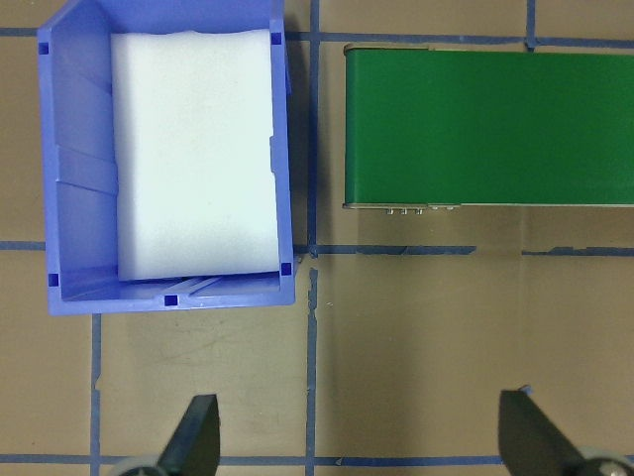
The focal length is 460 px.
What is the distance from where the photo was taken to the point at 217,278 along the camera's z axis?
472 millimetres

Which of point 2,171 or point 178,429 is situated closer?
point 178,429

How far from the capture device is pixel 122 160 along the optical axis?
467 mm

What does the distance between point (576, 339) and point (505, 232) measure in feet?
0.471

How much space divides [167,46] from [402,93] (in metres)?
0.244

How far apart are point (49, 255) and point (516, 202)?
41.2cm

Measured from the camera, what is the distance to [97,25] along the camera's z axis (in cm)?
43.9

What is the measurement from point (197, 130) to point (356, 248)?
0.686ft

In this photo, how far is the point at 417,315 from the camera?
51.0 centimetres

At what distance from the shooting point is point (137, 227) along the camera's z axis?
467 millimetres

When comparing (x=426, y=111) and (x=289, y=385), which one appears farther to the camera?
(x=289, y=385)

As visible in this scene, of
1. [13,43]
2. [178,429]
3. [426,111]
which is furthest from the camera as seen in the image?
[13,43]

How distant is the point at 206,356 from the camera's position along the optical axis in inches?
20.03

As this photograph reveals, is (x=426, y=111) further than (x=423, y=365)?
No

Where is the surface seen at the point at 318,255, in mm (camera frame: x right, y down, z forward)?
(-3, 19, 509)

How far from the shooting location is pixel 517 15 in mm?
508

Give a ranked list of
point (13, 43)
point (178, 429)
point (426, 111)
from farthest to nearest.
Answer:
point (13, 43) > point (426, 111) > point (178, 429)

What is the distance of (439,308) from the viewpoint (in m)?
0.510

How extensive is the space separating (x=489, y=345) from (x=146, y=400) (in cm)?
38.7

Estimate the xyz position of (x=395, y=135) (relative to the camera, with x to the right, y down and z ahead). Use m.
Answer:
(0.071, -0.098, 0.434)

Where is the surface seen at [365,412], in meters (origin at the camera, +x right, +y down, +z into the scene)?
(0.049, 0.193, 0.510)

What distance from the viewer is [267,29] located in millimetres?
472

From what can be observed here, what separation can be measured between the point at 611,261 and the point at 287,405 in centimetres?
39.5
